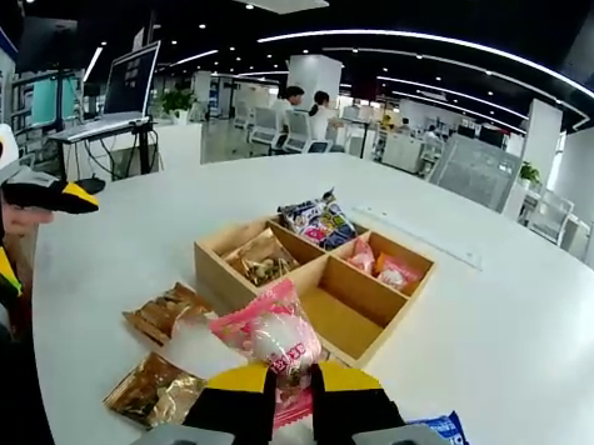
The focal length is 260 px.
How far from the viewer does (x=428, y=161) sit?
194.46 inches

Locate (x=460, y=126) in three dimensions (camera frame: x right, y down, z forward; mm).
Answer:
(3637, -2214, 4795)

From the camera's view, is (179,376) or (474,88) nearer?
(179,376)

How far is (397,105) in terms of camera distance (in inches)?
213.95

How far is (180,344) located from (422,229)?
48.2cm

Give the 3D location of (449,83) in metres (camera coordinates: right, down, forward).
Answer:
(3.533, -3.337, 4.777)

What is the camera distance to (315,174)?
76.6cm

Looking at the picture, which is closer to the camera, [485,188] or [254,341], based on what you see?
[254,341]

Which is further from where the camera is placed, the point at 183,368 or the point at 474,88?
the point at 474,88

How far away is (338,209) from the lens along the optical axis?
1.103ft

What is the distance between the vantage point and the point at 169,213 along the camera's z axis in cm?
42.3

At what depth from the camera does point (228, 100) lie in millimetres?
5442

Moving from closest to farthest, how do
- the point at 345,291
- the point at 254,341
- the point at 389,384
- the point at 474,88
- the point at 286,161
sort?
the point at 254,341 < the point at 389,384 < the point at 345,291 < the point at 286,161 < the point at 474,88

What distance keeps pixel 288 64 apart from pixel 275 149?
315.4cm

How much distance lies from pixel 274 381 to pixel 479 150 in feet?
4.653

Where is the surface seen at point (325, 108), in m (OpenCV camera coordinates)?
(0.355, -1.424, 3.044)

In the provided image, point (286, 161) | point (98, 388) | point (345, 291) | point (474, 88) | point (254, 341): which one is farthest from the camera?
point (474, 88)

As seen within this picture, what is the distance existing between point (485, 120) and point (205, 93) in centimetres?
654.6

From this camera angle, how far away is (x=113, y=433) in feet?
0.337

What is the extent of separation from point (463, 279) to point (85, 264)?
545 millimetres

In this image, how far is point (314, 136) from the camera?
10.271ft

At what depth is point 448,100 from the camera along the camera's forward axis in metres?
5.009

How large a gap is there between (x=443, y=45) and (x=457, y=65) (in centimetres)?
83.2
